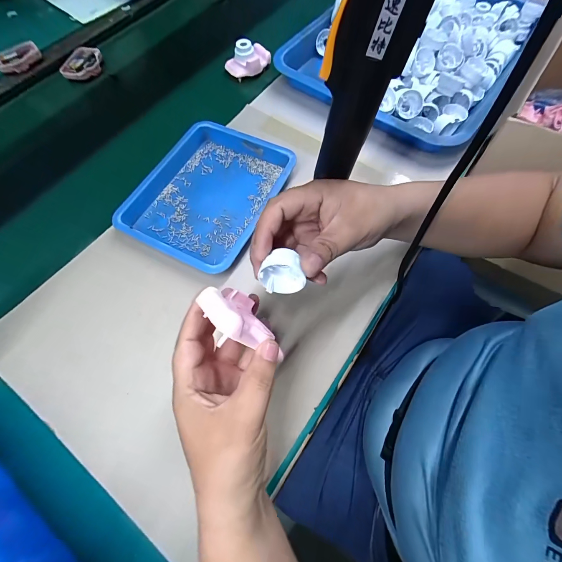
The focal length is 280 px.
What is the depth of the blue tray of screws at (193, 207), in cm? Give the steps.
Edges: (243, 133), (163, 253)
Real size ≈ 19.9 cm
Size in pixels = sqrt((243 - 163)^2 + (253 - 133)^2) = 144 px
Distance = focal length * real size / size in pixels = 280 * 19.9 / 144 = 38.7 cm
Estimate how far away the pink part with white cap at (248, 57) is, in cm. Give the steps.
Edges: (257, 43), (239, 80)
Real size ≈ 7.8 cm
Size in pixels = sqrt((257 - 239)^2 + (80 - 43)^2) = 41 px
Distance = focal length * real size / size in pixels = 280 * 7.8 / 41 = 53.3 cm
